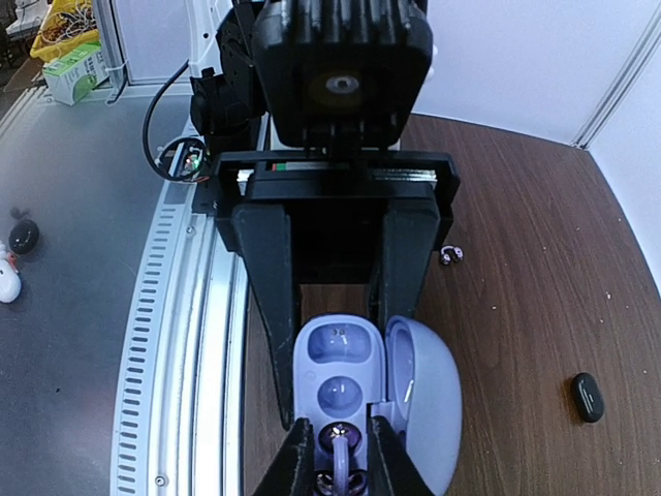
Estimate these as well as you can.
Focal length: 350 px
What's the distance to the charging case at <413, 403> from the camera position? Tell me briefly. The distance between the lens and the charging case at <413, 403> is 3.1 inches.
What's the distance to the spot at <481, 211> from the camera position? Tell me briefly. The distance between the lens and the spot at <481, 211> is 18.8 inches.
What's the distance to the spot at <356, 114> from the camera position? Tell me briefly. The distance between the lens and the spot at <356, 114> is 3.2 inches.
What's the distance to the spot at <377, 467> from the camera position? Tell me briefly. The distance between the lens and the spot at <377, 467> is 2.7 inches.
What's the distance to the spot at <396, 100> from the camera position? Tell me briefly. The distance between the lens and the spot at <396, 100> is 3.0 inches.
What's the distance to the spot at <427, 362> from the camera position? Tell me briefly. The distance between the lens and the spot at <427, 362> is 3.3 inches.
